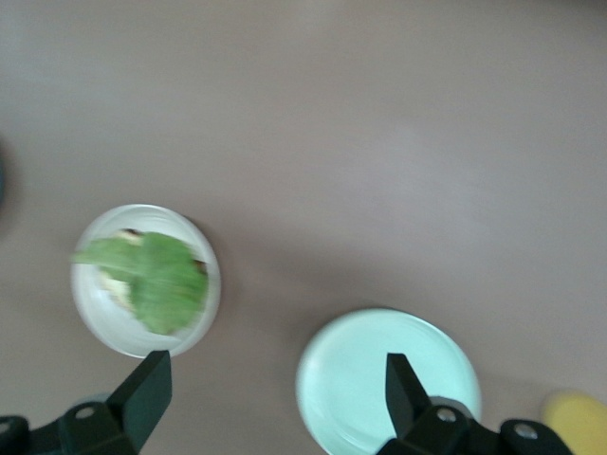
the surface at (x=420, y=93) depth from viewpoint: 17 in.
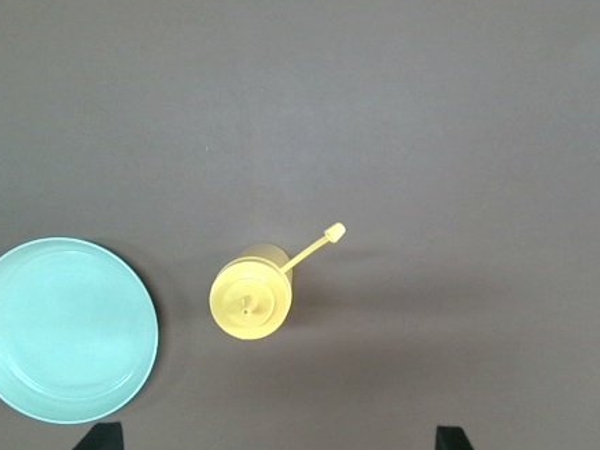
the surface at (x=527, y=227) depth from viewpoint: 22 in.
